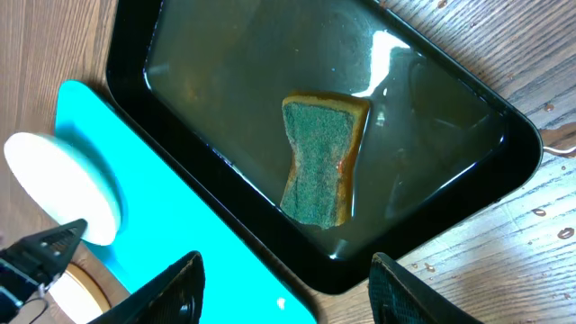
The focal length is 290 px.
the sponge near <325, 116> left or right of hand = right
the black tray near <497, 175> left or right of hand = right
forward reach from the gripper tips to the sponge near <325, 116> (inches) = 4
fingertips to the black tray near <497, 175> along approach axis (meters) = 0.07
